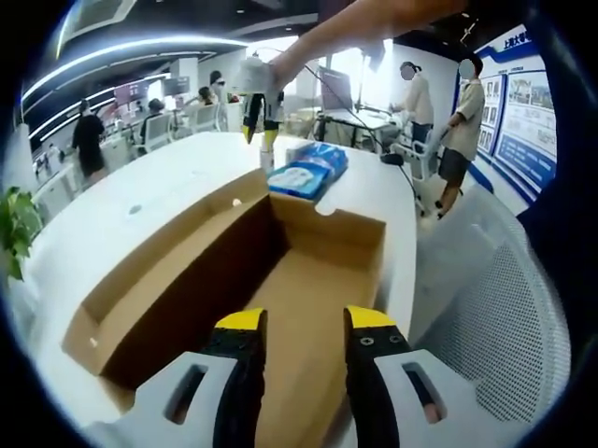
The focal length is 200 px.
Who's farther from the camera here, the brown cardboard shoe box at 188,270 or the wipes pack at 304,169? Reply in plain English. Probably the wipes pack.
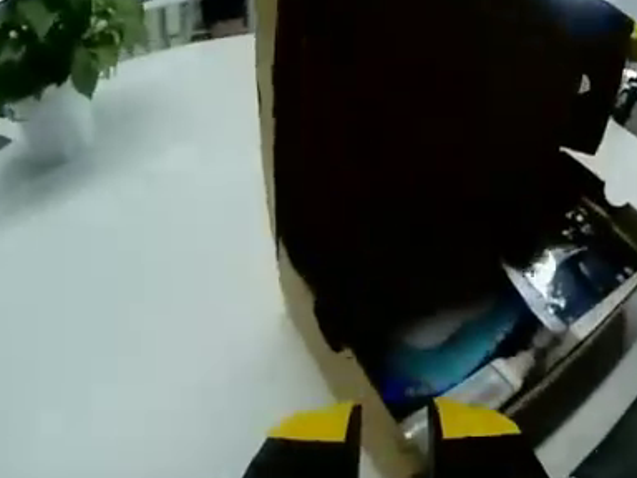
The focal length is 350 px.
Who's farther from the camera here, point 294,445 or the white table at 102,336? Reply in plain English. Probably the white table at 102,336.
